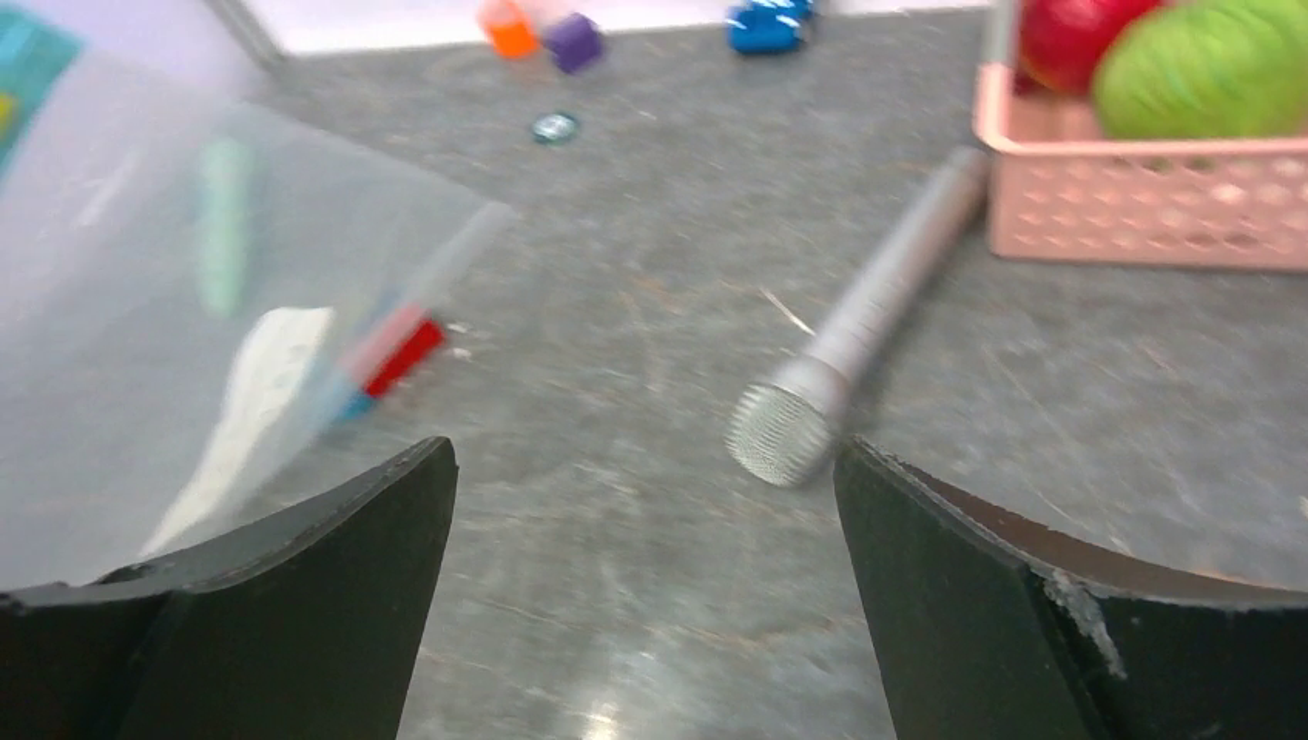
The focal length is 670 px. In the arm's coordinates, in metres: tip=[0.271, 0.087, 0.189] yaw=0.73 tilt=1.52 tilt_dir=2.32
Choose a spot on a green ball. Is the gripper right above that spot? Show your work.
Green ball: at (1200, 76)
Spot straight below the gripper: (764, 645)
Offset right in the image ≈ 0.234 m
Offset up in the image ≈ 0.216 m
Image right, in the arm's axes = (cos(yaw), sin(yaw)) = (cos(0.73), sin(0.73)) = (0.745, 0.667)
Image up, in the arm's axes = (-sin(yaw), cos(yaw)) = (-0.667, 0.745)
Move = offset right × image right + offset up × image up = 0.234 × (0.745, 0.667) + 0.216 × (-0.667, 0.745) = (0.030, 0.317) m
Goal = tip + move = (0.271, 0.087) + (0.030, 0.317) = (0.301, 0.404) m
Length of the move = √(0.030² + 0.317²) = 0.318 m
Lined up (within 0.02 m)? 0.318 ≥ 0.02, so no
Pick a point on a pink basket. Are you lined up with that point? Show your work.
Pink basket: at (1196, 204)
Spot straight below the gripper: (764, 645)
Offset right in the image ≈ 0.218 m
Offset up in the image ≈ 0.161 m
Image right, in the arm's axes = (cos(yaw), sin(yaw)) = (cos(0.73), sin(0.73)) = (0.745, 0.667)
Image up, in the arm's axes = (-sin(yaw), cos(yaw)) = (-0.667, 0.745)
Move = offset right × image right + offset up × image up = 0.218 × (0.745, 0.667) + 0.161 × (-0.667, 0.745) = (0.055, 0.265) m
Goal = tip + move = (0.271, 0.087) + (0.055, 0.265) = (0.326, 0.352) m
Length of the move = √(0.055² + 0.265²) = 0.271 m
Lined up (within 0.02 m)? 0.271 ≥ 0.02, so no
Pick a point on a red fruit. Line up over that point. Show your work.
Red fruit: at (1069, 31)
Spot straight below the gripper: (764, 645)
Offset right in the image ≈ 0.211 m
Offset up in the image ≈ 0.299 m
Image right, in the arm's axes = (cos(yaw), sin(yaw)) = (cos(0.73), sin(0.73)) = (0.745, 0.667)
Image up, in the arm's axes = (-sin(yaw), cos(yaw)) = (-0.667, 0.745)
Move = offset right × image right + offset up × image up = 0.211 × (0.745, 0.667) + 0.299 × (-0.667, 0.745) = (-0.042, 0.363) m
Goal = tip + move = (0.271, 0.087) + (-0.042, 0.363) = (0.229, 0.450) m
Length of the move = √((-0.042)² + 0.363²) = 0.365 m
Lined up before moving (within 0.02 m)? 0.365 ≥ 0.02, so no
